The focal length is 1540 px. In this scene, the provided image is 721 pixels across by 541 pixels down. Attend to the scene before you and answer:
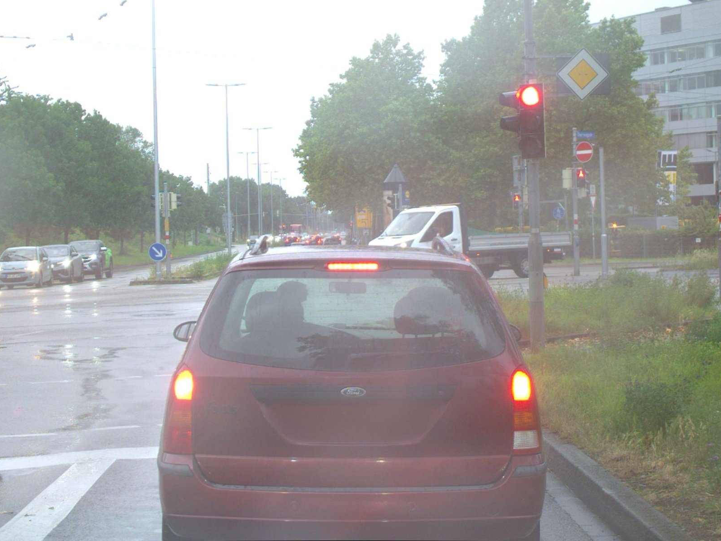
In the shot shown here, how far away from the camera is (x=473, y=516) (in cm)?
601

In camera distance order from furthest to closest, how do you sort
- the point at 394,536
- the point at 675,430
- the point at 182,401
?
1. the point at 675,430
2. the point at 182,401
3. the point at 394,536

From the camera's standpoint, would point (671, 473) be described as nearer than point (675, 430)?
Yes

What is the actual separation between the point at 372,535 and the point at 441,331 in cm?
84

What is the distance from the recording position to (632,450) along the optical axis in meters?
9.90

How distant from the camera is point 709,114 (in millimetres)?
7018

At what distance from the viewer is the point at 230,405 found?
20.0 ft

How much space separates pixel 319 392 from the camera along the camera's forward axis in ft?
20.0

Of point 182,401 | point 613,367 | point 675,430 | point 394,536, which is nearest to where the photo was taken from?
point 394,536

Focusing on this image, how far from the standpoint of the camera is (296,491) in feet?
19.9

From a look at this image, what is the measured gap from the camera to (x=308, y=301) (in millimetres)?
6179

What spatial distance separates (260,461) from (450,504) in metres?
0.76

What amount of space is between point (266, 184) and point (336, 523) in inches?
53.2

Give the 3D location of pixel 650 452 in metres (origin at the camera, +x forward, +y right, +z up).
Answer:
(9.61, 1.80, -1.12)

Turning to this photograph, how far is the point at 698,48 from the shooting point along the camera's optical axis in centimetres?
701

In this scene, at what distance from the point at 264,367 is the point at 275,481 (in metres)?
0.47

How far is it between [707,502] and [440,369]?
103 inches

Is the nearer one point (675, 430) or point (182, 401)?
point (182, 401)

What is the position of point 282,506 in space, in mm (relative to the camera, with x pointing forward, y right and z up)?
(6051, -306, -917)

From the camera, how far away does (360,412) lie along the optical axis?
6056mm

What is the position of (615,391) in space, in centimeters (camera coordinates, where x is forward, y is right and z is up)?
(1209, 199, -94)

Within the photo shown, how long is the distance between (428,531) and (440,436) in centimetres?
37

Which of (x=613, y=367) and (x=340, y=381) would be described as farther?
(x=613, y=367)
